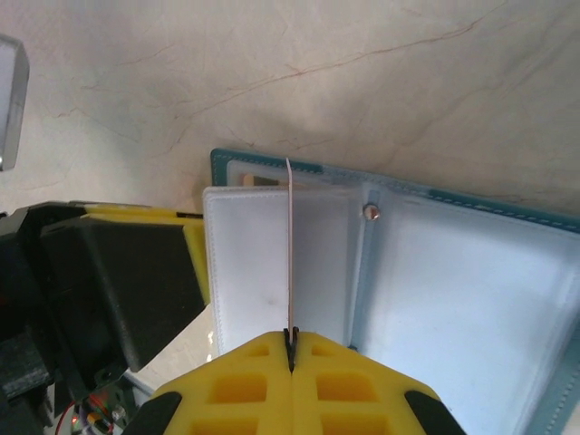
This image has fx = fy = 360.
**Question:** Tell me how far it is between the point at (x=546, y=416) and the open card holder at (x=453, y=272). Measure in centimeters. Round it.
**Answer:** About 7 centimeters.

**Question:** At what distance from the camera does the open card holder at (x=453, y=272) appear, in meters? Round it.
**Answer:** About 0.13 meters.

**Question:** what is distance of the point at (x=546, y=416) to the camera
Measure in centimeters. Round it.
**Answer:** About 13 centimeters.

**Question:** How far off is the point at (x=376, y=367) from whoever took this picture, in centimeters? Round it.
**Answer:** About 7 centimeters.

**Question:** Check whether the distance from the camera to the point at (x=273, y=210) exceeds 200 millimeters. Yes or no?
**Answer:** No.

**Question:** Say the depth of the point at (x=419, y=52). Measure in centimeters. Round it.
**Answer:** About 11 centimeters.

